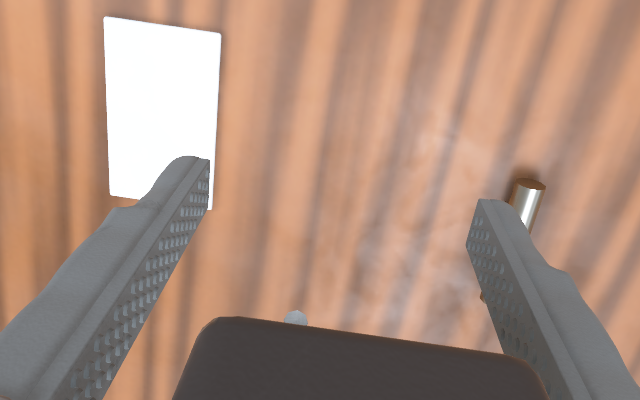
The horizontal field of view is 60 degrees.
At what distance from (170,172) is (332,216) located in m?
0.173

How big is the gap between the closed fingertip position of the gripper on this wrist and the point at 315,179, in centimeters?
13.9

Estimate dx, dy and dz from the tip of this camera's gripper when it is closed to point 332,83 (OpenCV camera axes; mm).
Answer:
(0, -61, 115)

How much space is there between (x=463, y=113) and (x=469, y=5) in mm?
53

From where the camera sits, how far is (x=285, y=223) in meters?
0.320

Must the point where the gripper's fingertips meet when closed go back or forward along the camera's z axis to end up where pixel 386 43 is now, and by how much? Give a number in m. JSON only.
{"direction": "forward", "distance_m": 0.105}

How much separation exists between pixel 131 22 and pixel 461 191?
7.64 inches

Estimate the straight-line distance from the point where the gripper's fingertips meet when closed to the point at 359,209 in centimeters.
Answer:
14.5

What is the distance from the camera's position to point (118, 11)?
27.6cm

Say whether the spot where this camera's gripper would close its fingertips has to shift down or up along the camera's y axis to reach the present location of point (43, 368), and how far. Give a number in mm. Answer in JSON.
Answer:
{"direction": "down", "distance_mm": 24}

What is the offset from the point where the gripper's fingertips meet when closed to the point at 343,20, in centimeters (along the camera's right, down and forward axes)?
(0.5, -8.9, 10.2)

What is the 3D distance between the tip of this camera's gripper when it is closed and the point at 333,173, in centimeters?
13.7

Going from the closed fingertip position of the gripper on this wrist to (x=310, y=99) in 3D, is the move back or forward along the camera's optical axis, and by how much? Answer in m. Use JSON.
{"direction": "forward", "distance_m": 0.119}

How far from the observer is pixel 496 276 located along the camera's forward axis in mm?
139

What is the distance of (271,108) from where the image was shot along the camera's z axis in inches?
11.48

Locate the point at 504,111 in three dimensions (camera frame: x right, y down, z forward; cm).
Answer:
(9.5, -4.6, 28.3)

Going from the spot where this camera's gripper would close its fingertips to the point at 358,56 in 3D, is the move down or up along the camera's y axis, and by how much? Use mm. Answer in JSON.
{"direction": "up", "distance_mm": 73}

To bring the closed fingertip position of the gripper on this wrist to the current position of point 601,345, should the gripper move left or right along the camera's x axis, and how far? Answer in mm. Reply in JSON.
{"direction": "right", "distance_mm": 48}

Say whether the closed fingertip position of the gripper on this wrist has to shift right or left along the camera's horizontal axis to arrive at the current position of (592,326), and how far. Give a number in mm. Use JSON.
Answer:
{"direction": "right", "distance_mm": 49}

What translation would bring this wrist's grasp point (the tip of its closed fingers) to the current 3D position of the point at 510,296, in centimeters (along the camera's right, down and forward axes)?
(3.8, 2.2, -4.1)
